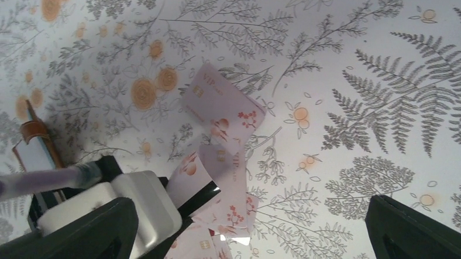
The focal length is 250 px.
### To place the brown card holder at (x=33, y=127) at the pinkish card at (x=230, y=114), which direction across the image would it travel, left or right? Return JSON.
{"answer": "right"}

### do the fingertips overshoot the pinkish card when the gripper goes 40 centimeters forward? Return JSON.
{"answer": true}

